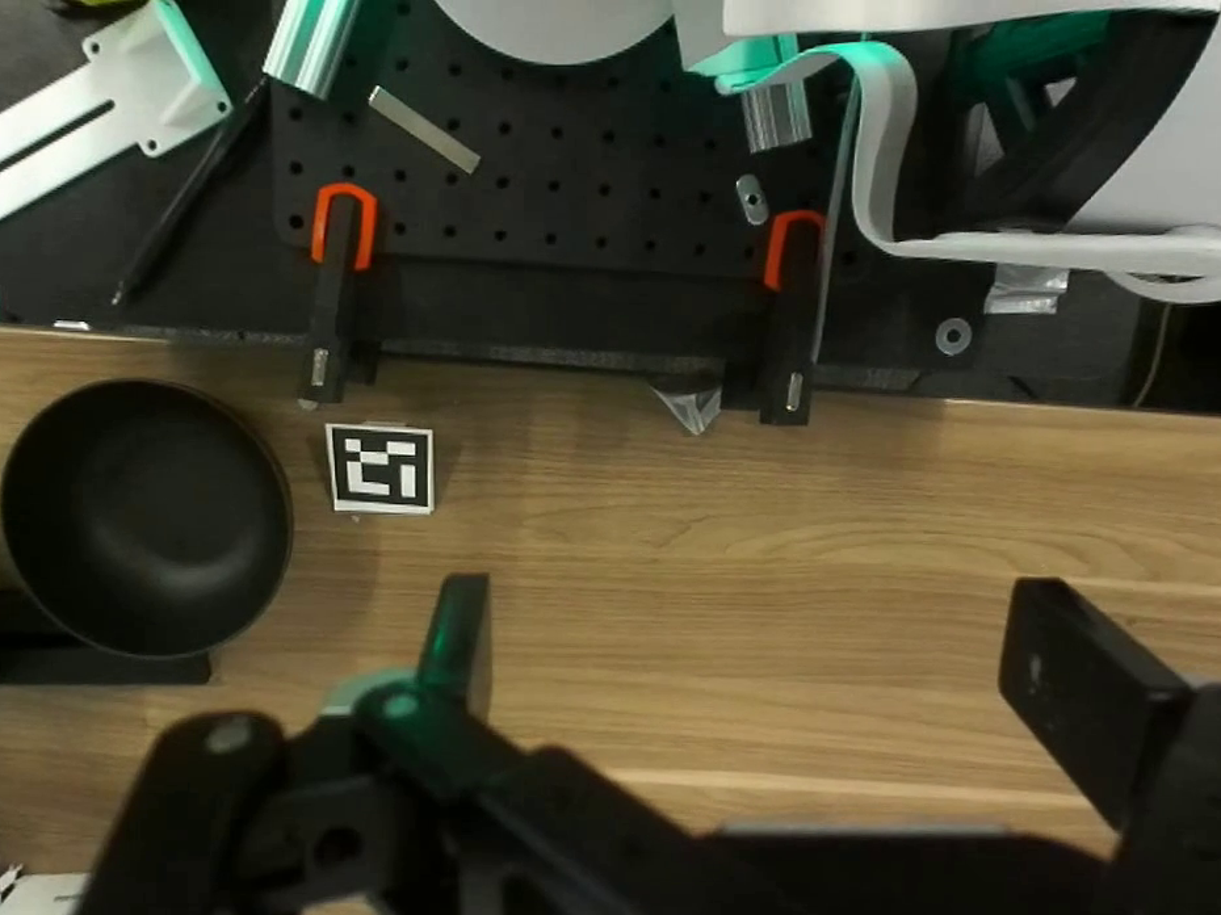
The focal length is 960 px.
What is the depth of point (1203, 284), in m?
0.34
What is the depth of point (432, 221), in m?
0.48
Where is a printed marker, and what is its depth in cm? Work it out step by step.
Location: (381, 469)
Endpoints: (330, 469), (432, 469)
Apparent size = 432 - 330 = 102 px
Real size: about 6.6 cm
Distance from the camera = focal length * real size / apparent size = 960 * 6.6 / 102 = 62.1 cm
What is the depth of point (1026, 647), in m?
0.15
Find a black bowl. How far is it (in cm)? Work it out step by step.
Location: (146, 520)
Endpoints: (145, 381), (145, 659)
Apparent size = 659 - 381 = 278 px
Real size: about 17.1 cm
Distance from the camera = focal length * real size / apparent size = 960 * 17.1 / 278 = 59.1 cm
